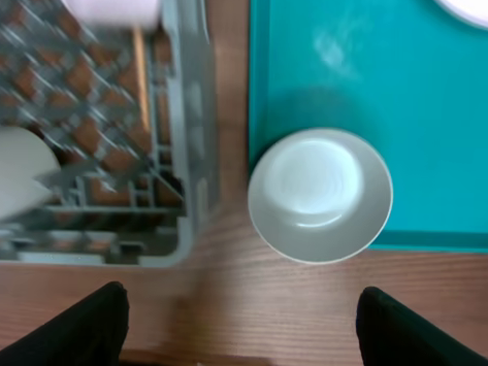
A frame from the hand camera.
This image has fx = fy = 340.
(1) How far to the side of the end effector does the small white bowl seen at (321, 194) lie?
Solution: right 7.6 cm
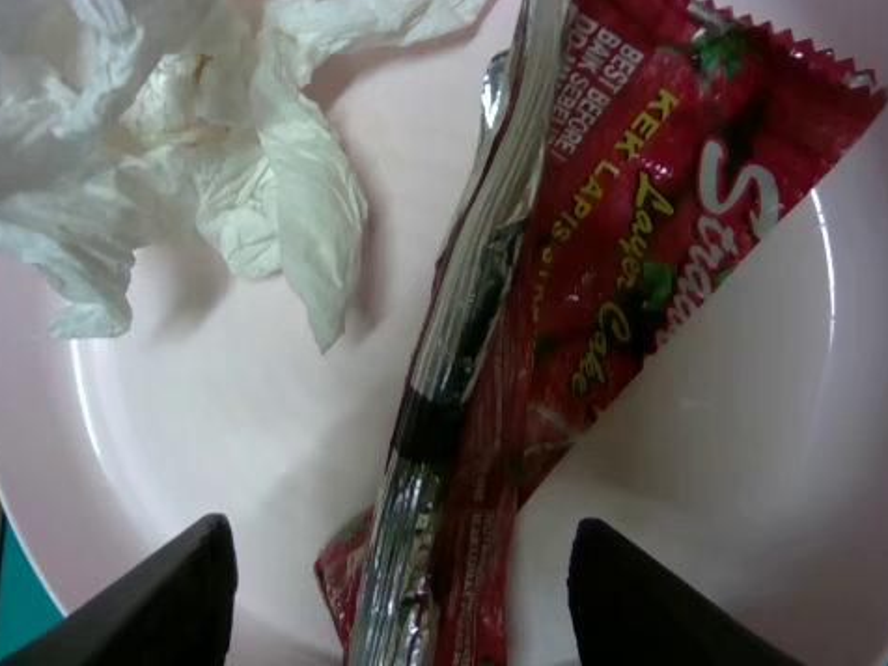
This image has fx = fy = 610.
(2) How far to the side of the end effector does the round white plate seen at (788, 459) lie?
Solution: right 6.4 cm
